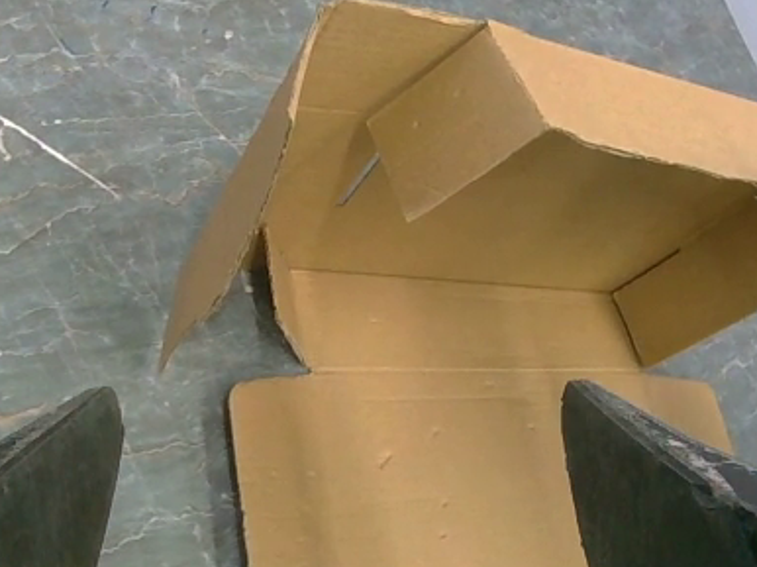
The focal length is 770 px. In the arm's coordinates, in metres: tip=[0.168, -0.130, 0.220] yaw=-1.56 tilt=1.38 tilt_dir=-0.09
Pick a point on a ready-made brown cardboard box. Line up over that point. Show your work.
Ready-made brown cardboard box: pixel (569, 212)
Where the gripper would land: (93, 561)
Error right in the image ≈ 0.215 m
Error up in the image ≈ 0.188 m
Image right, in the arm's axes = (cos(yaw), sin(yaw)) = (cos(-1.56), sin(-1.56)) = (0.011, -1.000)
Image up, in the arm's axes = (-sin(yaw), cos(yaw)) = (1.000, 0.011)
Move = error right * image right + error up * image up = 0.215 * (0.011, -1.000) + 0.188 * (1.000, 0.011) = (0.190, -0.213) m
Target = tip + move = (0.168, -0.130) + (0.190, -0.213) = (0.358, -0.343) m
Distance to move = sqrt(0.190^2 + (-0.213)^2) = 0.285 m
Already lined up (within 0.02 m)? 0.285 >= 0.02, so no
